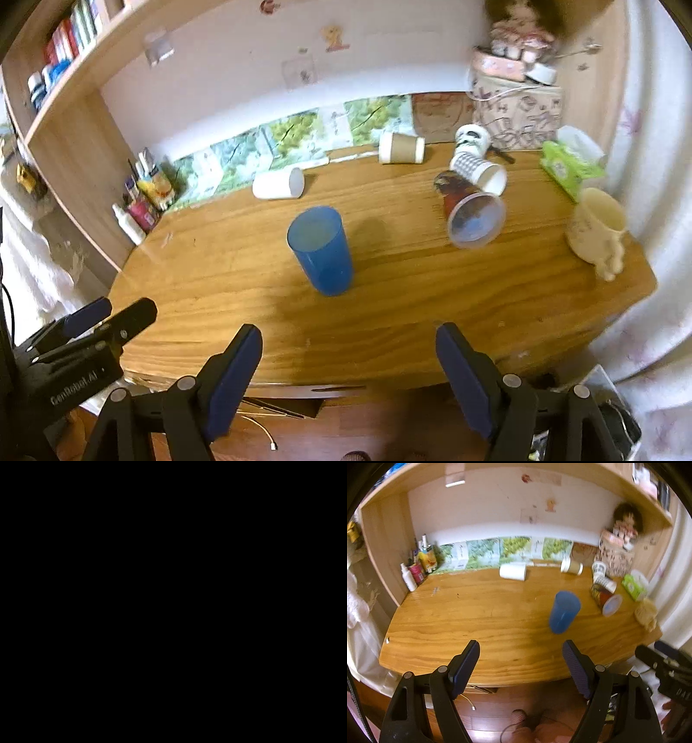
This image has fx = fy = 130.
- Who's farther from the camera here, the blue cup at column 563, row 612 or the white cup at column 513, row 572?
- the white cup
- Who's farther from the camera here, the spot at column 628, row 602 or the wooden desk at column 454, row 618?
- the spot at column 628, row 602
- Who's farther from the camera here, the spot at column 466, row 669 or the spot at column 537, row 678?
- the spot at column 537, row 678
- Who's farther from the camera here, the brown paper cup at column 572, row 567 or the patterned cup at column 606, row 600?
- the brown paper cup
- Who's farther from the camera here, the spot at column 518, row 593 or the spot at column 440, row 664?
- the spot at column 518, row 593
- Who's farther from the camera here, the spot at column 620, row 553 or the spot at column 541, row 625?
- the spot at column 620, row 553
